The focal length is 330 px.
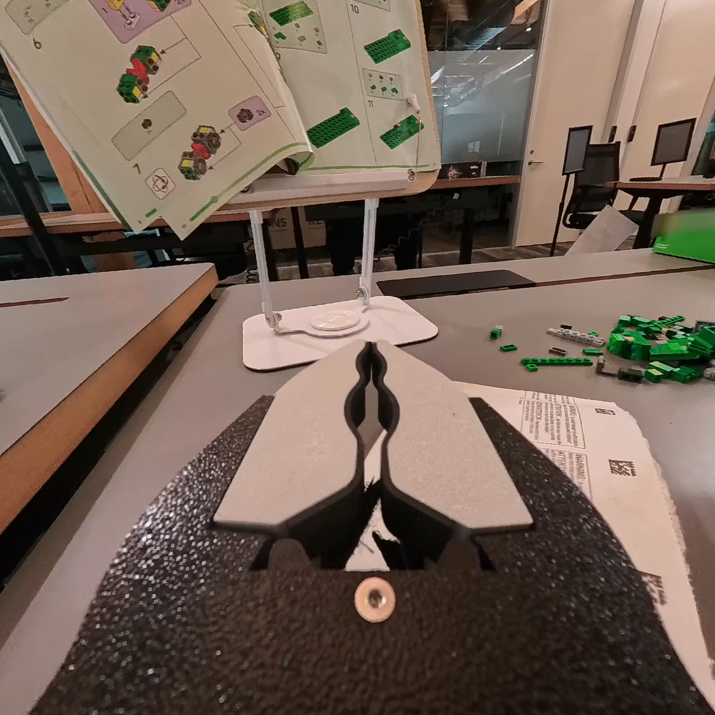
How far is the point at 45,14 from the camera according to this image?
232 millimetres

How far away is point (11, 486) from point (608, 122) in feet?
17.152

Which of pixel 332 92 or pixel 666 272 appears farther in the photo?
pixel 666 272

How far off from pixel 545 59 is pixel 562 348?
4476 mm

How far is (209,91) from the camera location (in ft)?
0.797

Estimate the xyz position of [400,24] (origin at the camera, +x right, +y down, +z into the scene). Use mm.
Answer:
(48, -359, 372)

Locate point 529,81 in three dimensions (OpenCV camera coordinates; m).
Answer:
(1.746, -2.780, 3.387)

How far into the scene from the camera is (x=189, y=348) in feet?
1.333

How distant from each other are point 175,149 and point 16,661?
0.291 metres

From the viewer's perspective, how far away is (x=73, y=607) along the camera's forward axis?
158mm

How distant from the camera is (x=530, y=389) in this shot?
0.934 feet

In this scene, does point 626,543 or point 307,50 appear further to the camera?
point 307,50

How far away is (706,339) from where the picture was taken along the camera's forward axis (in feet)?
0.934

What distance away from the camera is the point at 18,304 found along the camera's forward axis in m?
0.451

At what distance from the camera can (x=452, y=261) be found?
3.715m

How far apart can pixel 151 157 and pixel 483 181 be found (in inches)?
67.35

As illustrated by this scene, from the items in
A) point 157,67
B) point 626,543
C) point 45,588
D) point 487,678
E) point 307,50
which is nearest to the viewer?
point 487,678

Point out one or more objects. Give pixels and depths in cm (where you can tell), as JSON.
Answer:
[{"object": "grey table", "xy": [706, 465], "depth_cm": 19.9}, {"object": "white stand", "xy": [339, 340]}, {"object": "open instruction booklet", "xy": [214, 77], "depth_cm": 24.3}, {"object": "torn white paper bag", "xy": [577, 456], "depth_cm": 17.1}]
